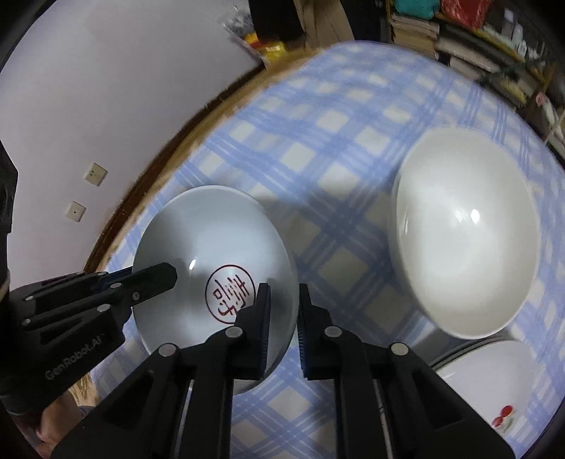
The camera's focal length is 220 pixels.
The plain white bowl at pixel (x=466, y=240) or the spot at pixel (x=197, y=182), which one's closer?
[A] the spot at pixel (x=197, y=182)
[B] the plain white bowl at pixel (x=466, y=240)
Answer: B
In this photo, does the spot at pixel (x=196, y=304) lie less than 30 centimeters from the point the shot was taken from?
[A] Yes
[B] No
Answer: A
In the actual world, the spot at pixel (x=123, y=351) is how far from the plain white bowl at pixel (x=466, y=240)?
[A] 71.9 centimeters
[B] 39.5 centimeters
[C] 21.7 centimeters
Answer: B
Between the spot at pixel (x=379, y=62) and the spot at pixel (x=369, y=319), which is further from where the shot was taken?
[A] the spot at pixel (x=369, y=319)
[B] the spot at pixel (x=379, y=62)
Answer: B
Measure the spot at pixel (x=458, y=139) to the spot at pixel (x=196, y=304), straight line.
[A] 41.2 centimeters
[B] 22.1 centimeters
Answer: B
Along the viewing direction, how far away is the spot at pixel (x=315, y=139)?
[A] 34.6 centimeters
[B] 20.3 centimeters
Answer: B
